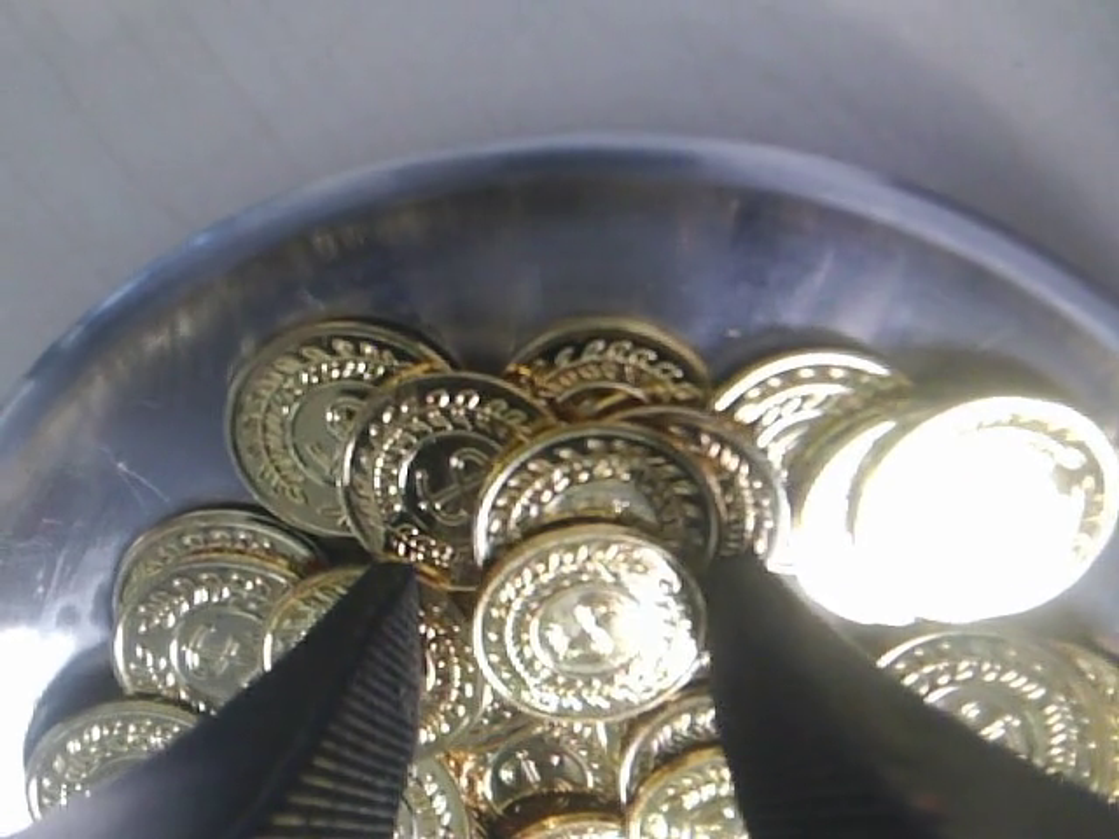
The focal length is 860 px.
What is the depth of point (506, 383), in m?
0.11
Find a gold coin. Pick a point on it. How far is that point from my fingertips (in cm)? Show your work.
Where the fingertips would meet: at (567, 629), depth ~ 12.0 cm
Gold coin: at (591, 367), depth ~ 11.0 cm
Ahead = object depth - fingertip depth = 11.0 - 12.0 = -1.0 cm
Right of the fingertips ~ 0.3 cm
Down from the fingertips ~ -3.6 cm
Distance = sqrt(ahead**2 + right**2 + down**2) = sqrt((-1.0)**2 + 0.3**2 + (-3.6)**2) = 3.7 cm
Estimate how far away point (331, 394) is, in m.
0.11
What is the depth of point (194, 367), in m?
0.11
